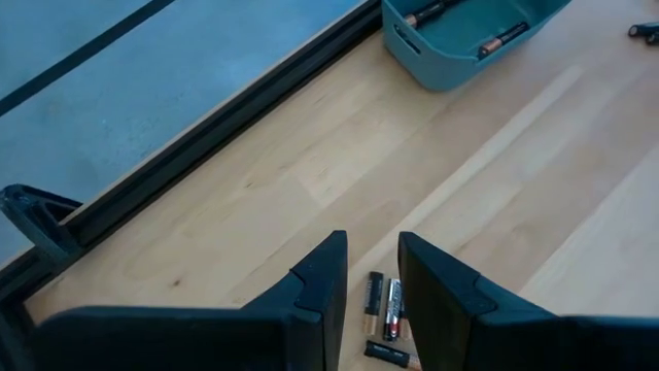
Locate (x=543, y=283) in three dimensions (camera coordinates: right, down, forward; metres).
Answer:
(0.154, 0.069, 0.241)

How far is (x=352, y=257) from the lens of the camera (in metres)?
0.25

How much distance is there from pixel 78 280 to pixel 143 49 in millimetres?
1383

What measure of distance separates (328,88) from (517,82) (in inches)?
6.59

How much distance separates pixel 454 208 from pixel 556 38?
197 millimetres

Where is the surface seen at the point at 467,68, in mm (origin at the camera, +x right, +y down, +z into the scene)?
(102, -91, 249)

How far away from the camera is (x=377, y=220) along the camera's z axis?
26.0 centimetres

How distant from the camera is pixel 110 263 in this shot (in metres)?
0.26

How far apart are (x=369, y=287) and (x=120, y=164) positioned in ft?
4.05

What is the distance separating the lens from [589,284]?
0.24 meters

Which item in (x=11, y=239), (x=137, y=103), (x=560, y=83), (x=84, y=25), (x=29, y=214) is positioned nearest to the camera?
(x=29, y=214)

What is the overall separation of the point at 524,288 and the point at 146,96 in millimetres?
1402

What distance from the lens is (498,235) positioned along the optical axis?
253 mm

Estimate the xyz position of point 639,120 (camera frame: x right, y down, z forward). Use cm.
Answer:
(25.9, -5.8, 27.9)

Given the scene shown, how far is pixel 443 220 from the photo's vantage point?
0.848 ft

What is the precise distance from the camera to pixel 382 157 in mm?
276

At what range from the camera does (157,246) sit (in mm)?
259

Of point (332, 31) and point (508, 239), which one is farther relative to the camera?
point (332, 31)

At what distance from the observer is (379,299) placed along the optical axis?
0.772 ft

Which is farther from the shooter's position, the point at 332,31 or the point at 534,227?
the point at 332,31

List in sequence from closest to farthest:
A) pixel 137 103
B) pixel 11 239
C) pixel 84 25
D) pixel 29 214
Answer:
pixel 29 214 → pixel 11 239 → pixel 137 103 → pixel 84 25

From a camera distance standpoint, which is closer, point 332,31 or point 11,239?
point 332,31

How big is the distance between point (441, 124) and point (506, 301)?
0.24 meters
